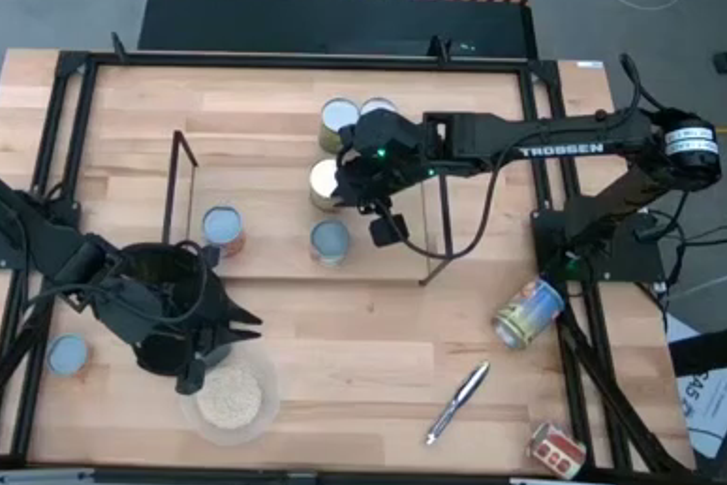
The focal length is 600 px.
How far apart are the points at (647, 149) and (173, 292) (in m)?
0.567
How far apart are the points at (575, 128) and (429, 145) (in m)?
0.170
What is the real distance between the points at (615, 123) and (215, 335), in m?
0.528
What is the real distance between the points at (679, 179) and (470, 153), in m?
0.230
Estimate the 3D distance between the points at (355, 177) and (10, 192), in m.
0.429
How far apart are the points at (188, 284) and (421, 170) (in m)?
0.336
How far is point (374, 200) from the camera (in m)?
0.803
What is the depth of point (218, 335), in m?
0.731
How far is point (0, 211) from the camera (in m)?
0.673
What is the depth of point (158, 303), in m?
0.716
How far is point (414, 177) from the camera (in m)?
0.813
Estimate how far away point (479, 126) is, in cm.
74.1
